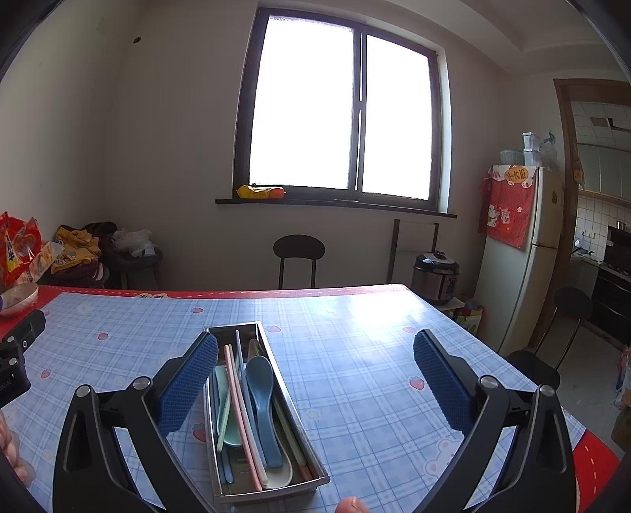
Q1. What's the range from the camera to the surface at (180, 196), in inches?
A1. roughly 43.9 in

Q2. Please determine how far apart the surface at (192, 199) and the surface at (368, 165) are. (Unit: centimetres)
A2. roughly 107.4 cm

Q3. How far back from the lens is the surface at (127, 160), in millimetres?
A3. roughly 969 mm

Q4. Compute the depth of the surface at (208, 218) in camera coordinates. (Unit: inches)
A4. roughly 46.4 in

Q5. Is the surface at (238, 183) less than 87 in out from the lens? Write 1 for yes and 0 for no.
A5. 1

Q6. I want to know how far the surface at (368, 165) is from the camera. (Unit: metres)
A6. roughly 1.443 m

